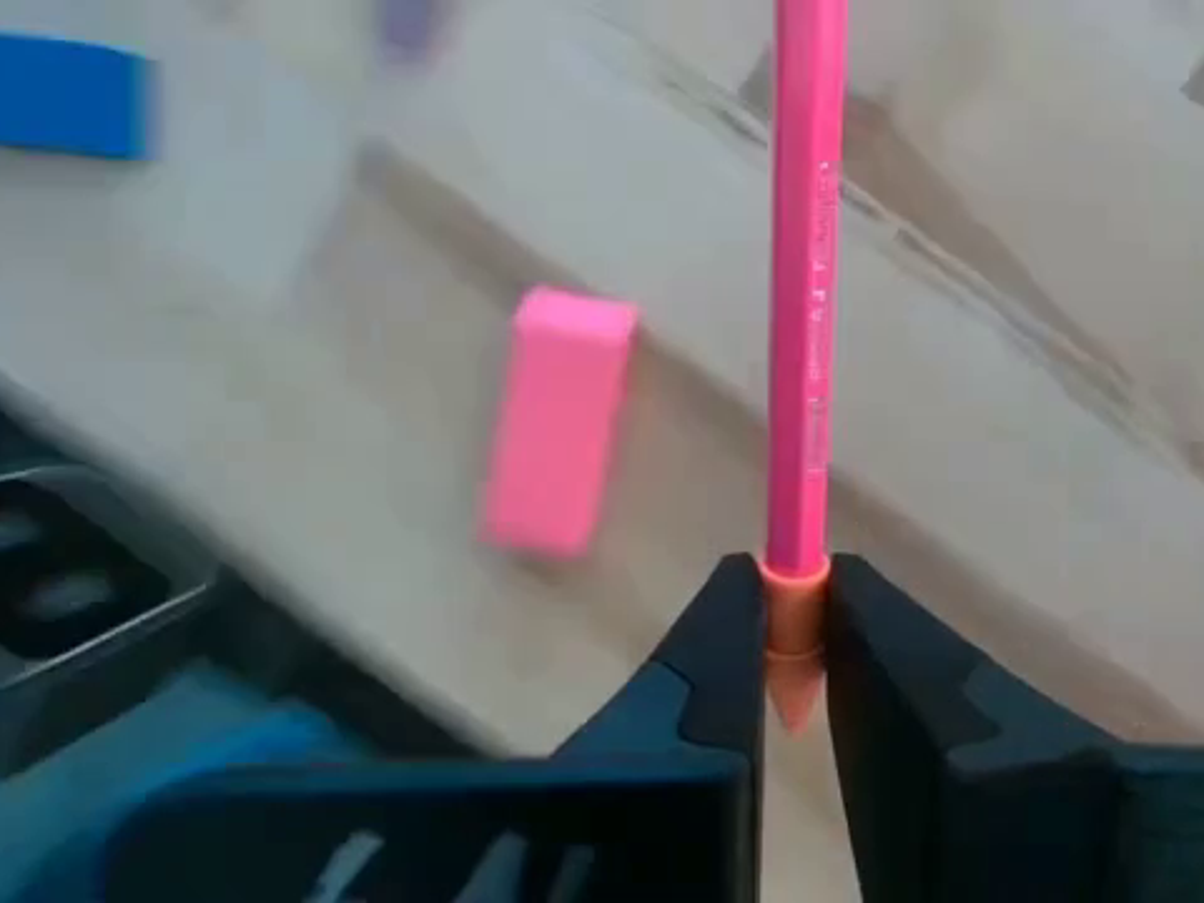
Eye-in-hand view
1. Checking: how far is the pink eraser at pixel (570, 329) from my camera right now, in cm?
Roughly 15.2 cm
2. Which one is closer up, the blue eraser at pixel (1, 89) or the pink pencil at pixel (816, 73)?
The pink pencil
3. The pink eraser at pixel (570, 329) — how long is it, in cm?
Roughly 5.0 cm
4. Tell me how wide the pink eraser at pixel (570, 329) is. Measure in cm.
Roughly 2.2 cm
